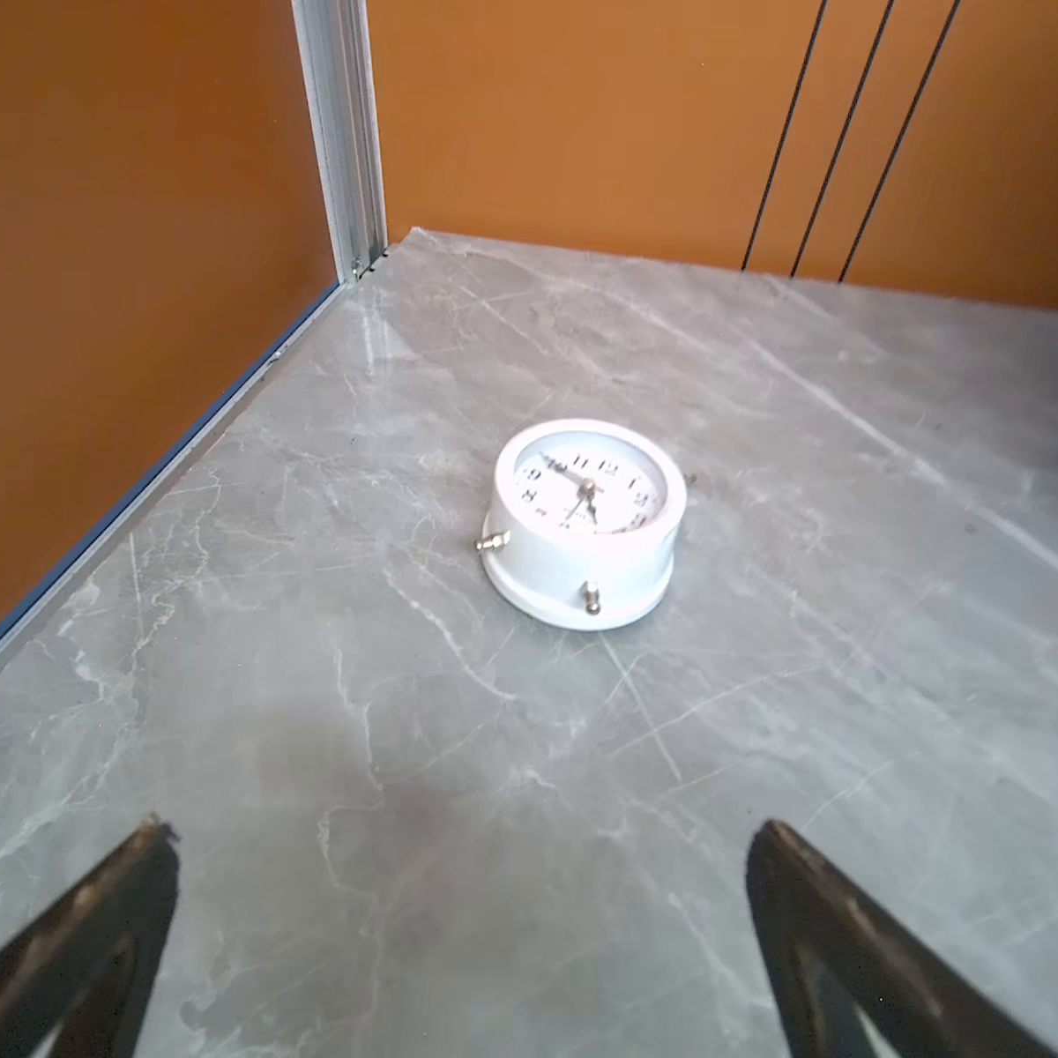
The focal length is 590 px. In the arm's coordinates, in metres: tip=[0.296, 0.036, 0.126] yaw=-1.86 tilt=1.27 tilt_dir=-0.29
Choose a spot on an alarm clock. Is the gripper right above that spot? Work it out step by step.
Alarm clock: pixel (588, 522)
Where the gripper would land: (455, 1006)
Offset right in the image ≈ 0.055 m
Offset up in the image ≈ 0.142 m
Image right, in the arm's axes = (cos(yaw), sin(yaw)) = (cos(-1.86), sin(-1.86)) = (-0.285, -0.958)
Image up, in the arm's axes = (-sin(yaw), cos(yaw)) = (0.958, -0.285)
Move = offset right × image right + offset up × image up = 0.055 × (-0.285, -0.958) + 0.142 × (0.958, -0.285) = (0.120, -0.093) m
New position = tip + move = (0.296, 0.036) + (0.120, -0.093) = (0.416, -0.057) m
Length of the move = √(0.120² + (-0.093)²) = 0.152 m
Lined up (within 0.02 m)? 0.152 ≥ 0.02, so no
